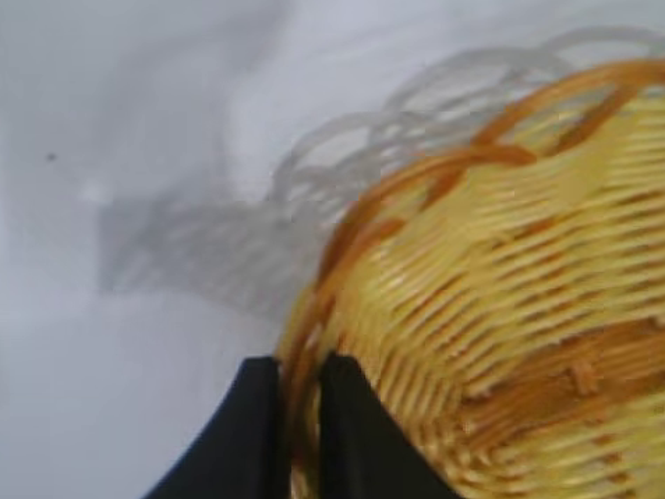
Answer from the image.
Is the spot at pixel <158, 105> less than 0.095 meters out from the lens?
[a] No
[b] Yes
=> [a] No
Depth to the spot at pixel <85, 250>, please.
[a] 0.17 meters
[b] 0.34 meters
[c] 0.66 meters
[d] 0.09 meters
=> [a] 0.17 meters
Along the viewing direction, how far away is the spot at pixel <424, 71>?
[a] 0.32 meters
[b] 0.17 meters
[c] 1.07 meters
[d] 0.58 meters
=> [b] 0.17 meters
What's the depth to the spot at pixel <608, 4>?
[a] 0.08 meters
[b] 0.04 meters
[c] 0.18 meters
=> [c] 0.18 meters
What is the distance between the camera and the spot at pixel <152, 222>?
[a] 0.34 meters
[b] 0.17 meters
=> [b] 0.17 meters
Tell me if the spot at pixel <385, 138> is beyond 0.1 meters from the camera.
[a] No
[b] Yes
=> [b] Yes
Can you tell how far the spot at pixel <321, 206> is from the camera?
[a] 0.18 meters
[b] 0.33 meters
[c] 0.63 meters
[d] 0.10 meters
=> [a] 0.18 meters
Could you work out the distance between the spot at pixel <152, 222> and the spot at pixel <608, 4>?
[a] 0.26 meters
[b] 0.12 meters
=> [b] 0.12 meters
